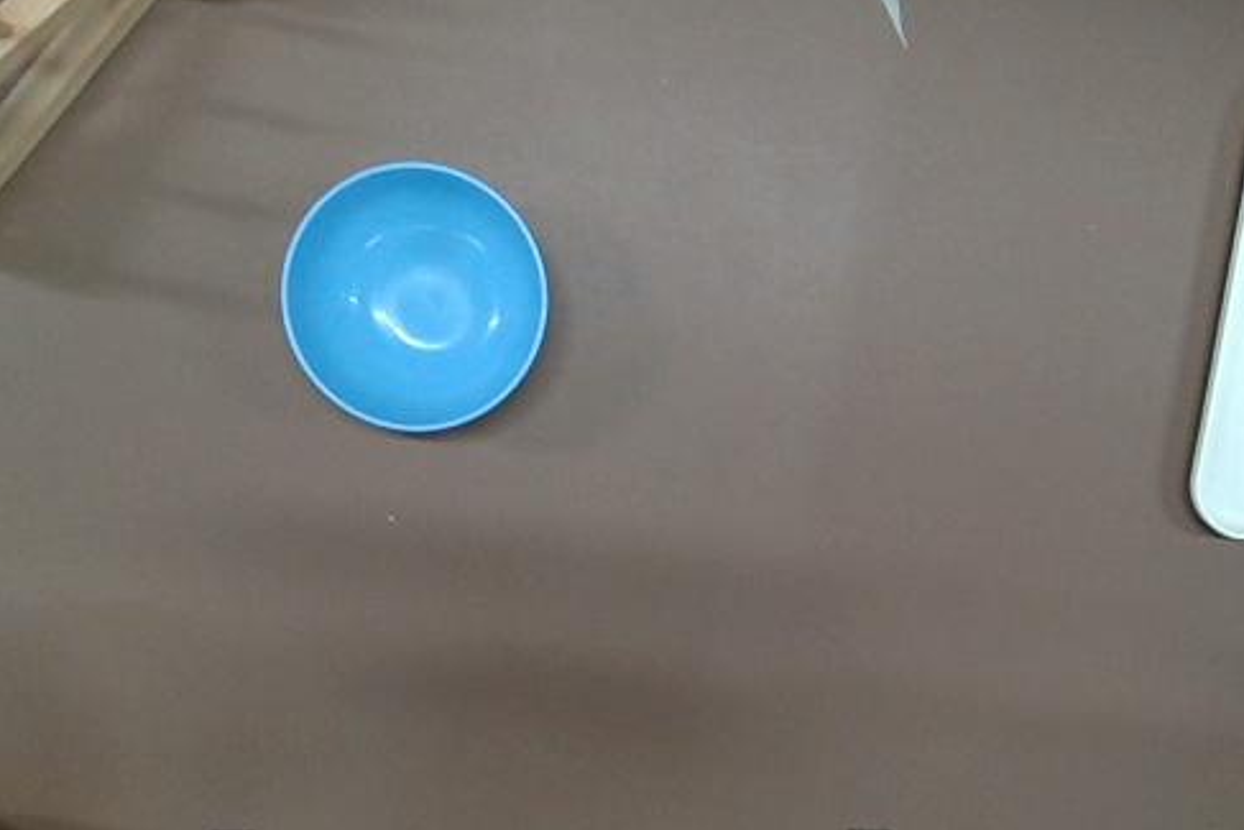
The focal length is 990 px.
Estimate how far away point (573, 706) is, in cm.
58.4
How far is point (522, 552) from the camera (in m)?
0.57
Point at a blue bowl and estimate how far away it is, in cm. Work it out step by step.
Position in the image: (415, 282)
Opposite edges: (413, 162), (413, 430)
Size in pixels = 430 - 162 = 268 px
Physical size: about 13.7 cm
Depth = focal length * physical size / size in pixels = 990 * 13.7 / 268 = 50.6 cm
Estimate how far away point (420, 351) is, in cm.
54.4
